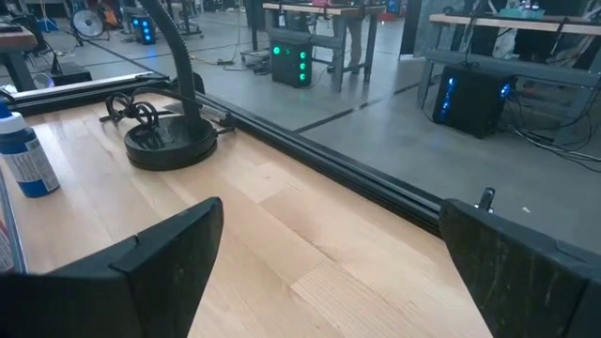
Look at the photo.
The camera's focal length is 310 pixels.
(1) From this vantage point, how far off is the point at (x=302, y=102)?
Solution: Around 296.5 centimetres
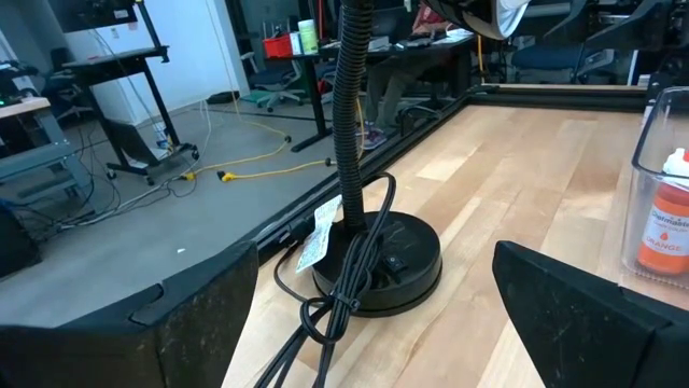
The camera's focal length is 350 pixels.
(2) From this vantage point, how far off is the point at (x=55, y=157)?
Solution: Around 203.5 centimetres
